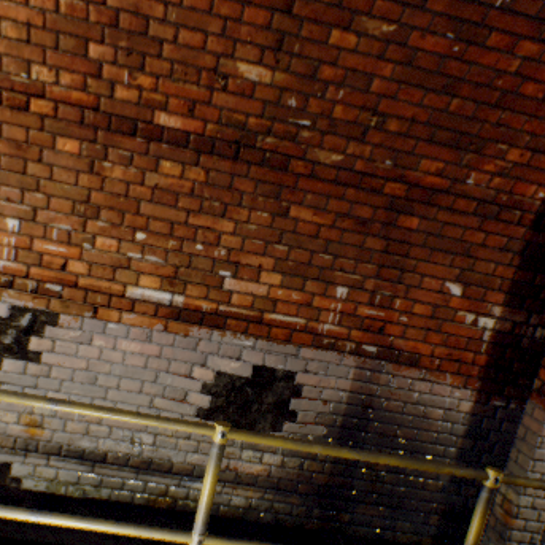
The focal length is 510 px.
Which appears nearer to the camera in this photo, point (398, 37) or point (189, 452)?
point (398, 37)

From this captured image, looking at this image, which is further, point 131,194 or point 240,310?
point 240,310

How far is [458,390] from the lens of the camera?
12.4 ft

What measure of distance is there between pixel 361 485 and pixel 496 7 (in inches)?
122

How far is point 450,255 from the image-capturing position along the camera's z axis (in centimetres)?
357

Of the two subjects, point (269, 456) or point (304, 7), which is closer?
point (304, 7)

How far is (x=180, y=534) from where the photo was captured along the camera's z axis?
2.09 metres

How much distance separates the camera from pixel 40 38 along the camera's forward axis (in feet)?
9.08

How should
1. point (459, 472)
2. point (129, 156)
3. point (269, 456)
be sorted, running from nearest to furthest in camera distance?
point (459, 472) → point (129, 156) → point (269, 456)

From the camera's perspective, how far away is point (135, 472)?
3.47m

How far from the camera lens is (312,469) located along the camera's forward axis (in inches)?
145

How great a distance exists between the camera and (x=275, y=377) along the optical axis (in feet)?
11.4

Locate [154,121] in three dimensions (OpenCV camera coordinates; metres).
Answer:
(-0.71, -0.89, 3.04)

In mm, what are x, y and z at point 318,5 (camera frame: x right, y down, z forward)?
(217, -1334, 2702)

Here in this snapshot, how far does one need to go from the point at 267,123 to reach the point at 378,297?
4.58 ft

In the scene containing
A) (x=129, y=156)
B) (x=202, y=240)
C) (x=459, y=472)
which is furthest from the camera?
(x=202, y=240)

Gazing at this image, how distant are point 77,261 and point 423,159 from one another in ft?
7.47

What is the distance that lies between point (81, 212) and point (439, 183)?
2269 millimetres

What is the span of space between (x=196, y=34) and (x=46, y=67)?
0.87m

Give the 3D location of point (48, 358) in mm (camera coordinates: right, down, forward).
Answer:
(-1511, 580, 3265)

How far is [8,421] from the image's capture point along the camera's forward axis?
10.8ft

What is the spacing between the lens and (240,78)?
294 cm

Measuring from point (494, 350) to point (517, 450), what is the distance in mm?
792
